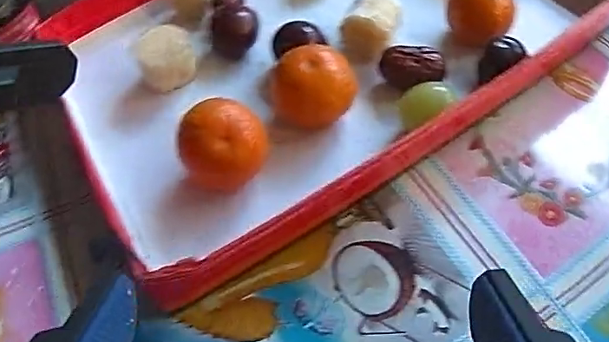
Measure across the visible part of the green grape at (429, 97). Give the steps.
Physical span ~ 2.4 cm
Edge pixels: (400, 115), (448, 87)
Apparent span = sqrt((448 - 400)**2 + (115 - 87)**2) = 56 px
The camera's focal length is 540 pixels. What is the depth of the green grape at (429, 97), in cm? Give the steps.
Distance from the camera = focal length * physical span / apparent span = 540 * 2.4 / 56 = 23.1 cm
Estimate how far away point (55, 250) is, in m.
0.211
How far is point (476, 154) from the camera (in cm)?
22.1
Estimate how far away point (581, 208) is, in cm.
19.5
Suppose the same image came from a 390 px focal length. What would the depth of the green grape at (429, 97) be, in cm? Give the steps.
Distance from the camera = focal length * physical span / apparent span = 390 * 2.4 / 56 = 16.7 cm
